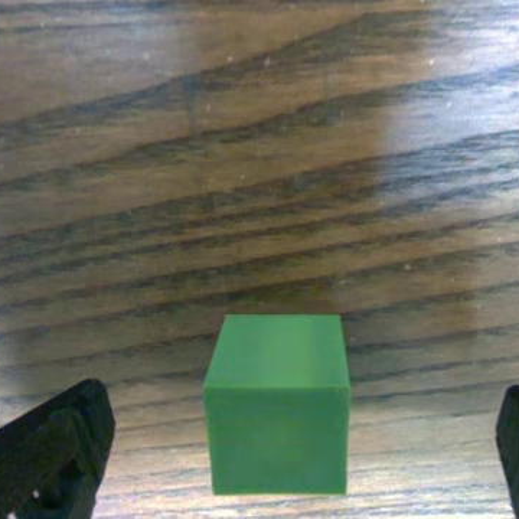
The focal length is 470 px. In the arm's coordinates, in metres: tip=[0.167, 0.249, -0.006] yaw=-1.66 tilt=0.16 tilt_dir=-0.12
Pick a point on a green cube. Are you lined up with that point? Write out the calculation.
Green cube: at (277, 404)
Where the gripper would land: (303, 409)
Gap right in the image: about -0.004 m
Gap up in the image: about 0.013 m
Image right, in the arm's axes = (cos(yaw), sin(yaw)) = (cos(-1.66), sin(-1.66)) = (-0.089, -0.996)
Image up, in the arm's axes = (-sin(yaw), cos(yaw)) = (0.996, -0.089)
Move = gap right * image right + gap up * image up = -0.004 * (-0.089, -0.996) + 0.013 * (0.996, -0.089) = (0.013, 0.003) m
Target = tip + move = (0.167, 0.249) + (0.013, 0.003) = (0.180, 0.252) m
Length of the move = sqrt(0.013^2 + 0.003^2) = 0.013 m
Lined up (within 0.02 m)? 0.013 < 0.02, so yes
